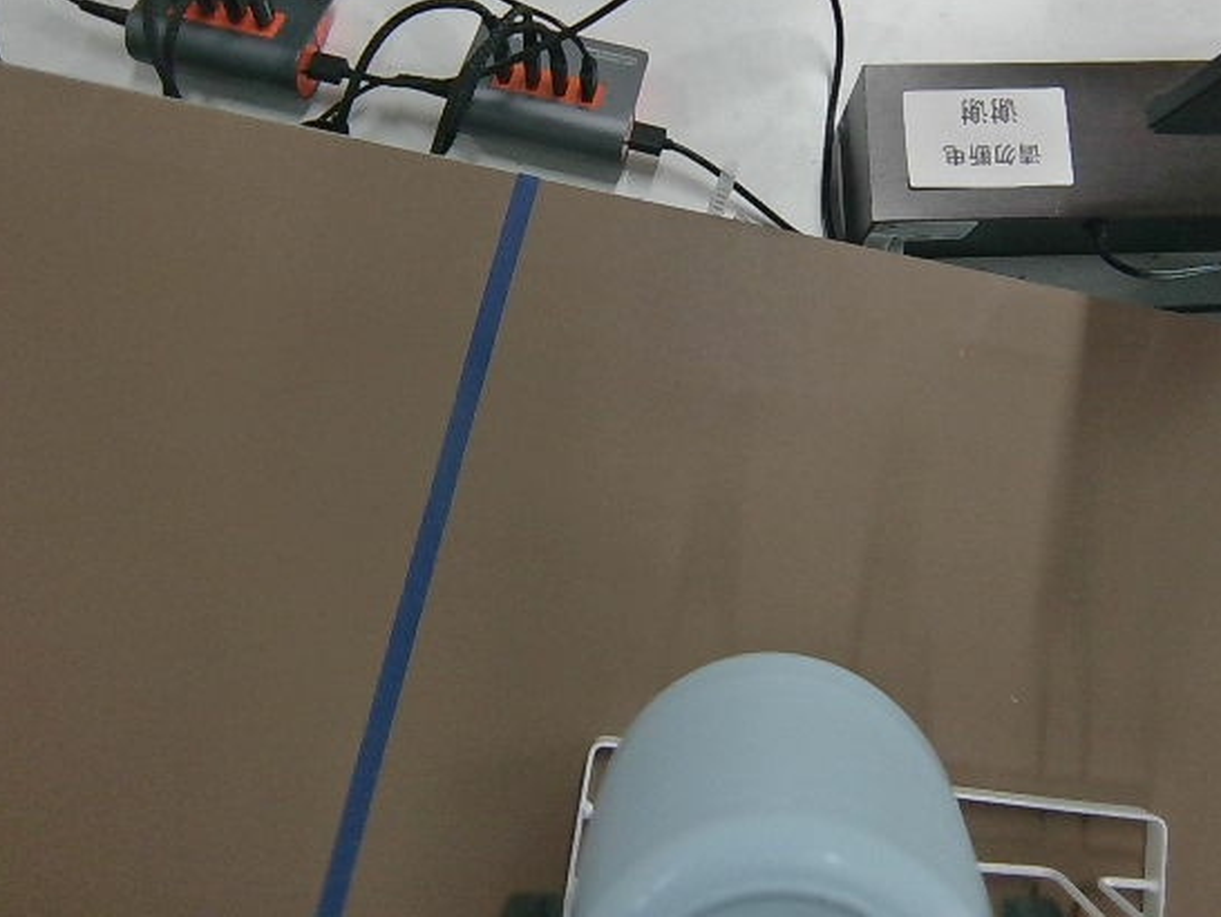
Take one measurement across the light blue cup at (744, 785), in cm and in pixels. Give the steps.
Actual size ≈ 5.6 cm
Opposite edges: (602, 785), (949, 785)
Size in pixels = 949 - 602 = 347 px
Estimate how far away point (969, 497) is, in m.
0.435
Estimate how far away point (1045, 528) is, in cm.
43.3
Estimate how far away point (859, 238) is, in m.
0.515
